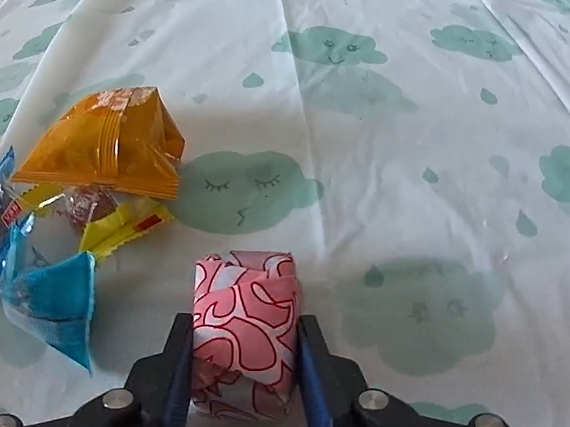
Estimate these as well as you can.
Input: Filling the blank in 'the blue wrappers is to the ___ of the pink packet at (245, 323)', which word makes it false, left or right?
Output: Right
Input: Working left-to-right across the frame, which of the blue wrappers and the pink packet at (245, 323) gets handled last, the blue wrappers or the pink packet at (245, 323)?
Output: The pink packet
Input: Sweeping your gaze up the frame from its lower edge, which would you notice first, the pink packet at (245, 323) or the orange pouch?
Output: The pink packet
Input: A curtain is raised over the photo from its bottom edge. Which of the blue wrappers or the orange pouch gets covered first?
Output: The blue wrappers
